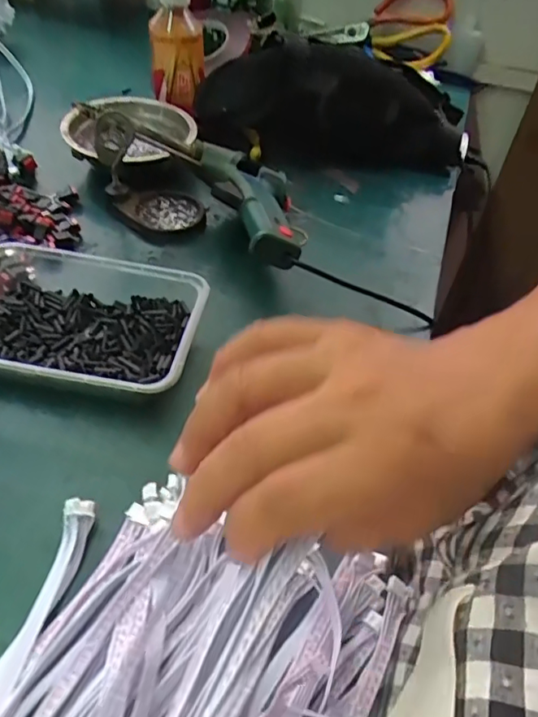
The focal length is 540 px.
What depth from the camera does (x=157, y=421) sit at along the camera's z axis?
0.360 meters

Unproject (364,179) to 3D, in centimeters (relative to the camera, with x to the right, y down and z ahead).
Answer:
(9.7, -18.1, 54.5)

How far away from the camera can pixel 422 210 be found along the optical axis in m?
0.525

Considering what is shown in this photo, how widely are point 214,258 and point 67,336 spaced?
0.140 meters

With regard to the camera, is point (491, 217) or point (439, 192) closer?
point (439, 192)

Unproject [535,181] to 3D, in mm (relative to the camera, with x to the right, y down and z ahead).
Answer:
(391, -259, 788)

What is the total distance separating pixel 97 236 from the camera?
18.60 inches

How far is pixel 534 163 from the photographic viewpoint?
0.742 metres

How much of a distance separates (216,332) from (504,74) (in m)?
0.468

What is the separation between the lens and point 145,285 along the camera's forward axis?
39.7cm

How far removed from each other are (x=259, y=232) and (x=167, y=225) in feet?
0.373

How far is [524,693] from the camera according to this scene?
0.452 ft

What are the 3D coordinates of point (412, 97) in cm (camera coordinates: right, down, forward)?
(14.0, -25.5, 52.5)

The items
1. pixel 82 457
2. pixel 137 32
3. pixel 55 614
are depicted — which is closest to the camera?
pixel 55 614

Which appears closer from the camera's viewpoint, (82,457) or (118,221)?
(82,457)

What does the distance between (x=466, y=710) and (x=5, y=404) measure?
31.5 centimetres

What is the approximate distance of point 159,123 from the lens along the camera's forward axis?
21.80 inches

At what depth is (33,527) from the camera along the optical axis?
30.3 cm

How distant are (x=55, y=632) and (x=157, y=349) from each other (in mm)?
178

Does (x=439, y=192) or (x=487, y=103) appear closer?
(x=439, y=192)

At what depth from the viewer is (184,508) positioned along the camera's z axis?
0.626 feet

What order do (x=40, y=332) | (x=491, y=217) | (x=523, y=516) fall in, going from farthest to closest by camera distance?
(x=491, y=217) > (x=40, y=332) > (x=523, y=516)

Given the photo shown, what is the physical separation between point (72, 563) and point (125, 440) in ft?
0.284
